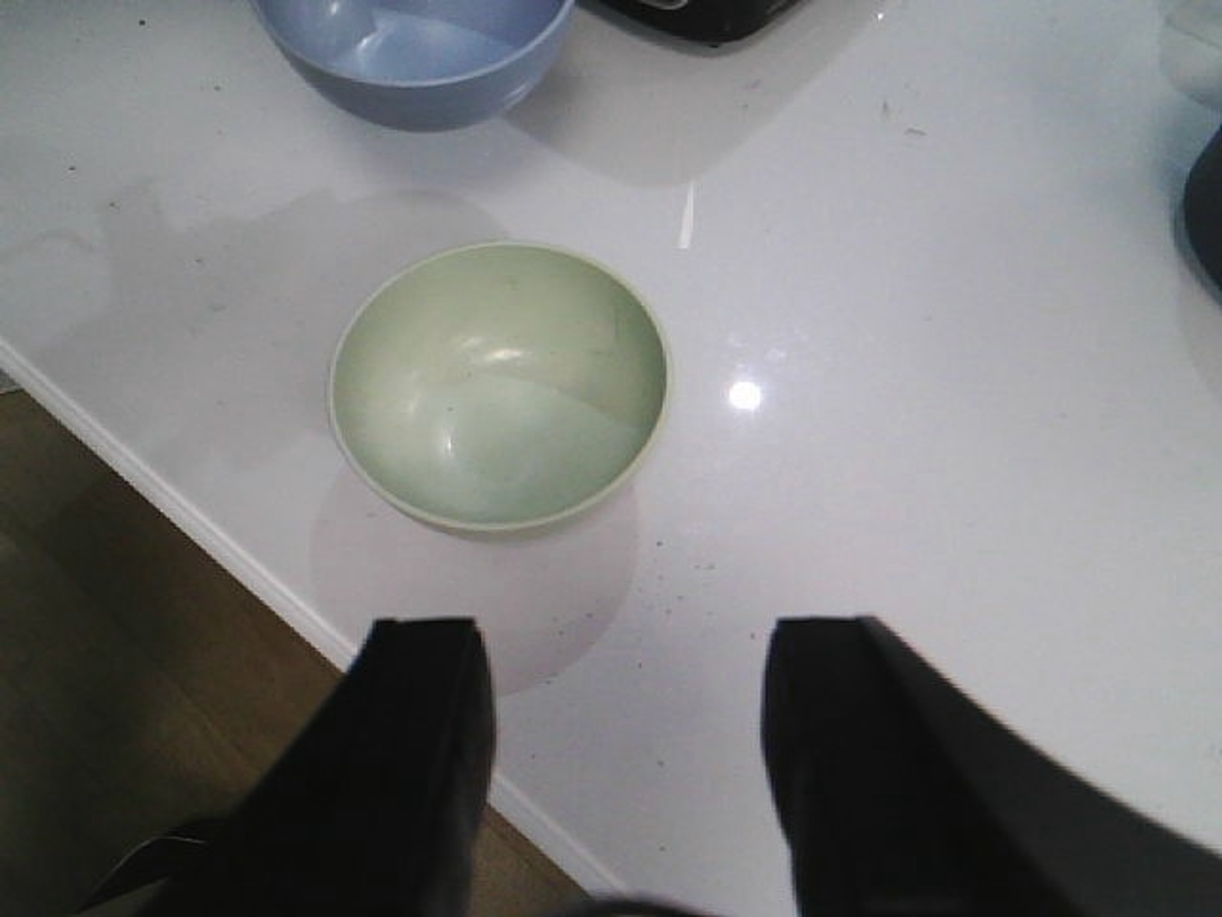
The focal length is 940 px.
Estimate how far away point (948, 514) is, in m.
0.405
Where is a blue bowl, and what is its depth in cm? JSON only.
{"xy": [422, 56], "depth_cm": 48.1}
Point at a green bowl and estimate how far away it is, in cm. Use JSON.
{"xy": [499, 377], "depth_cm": 41.1}
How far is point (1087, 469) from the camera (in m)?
0.417
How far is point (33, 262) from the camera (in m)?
0.463
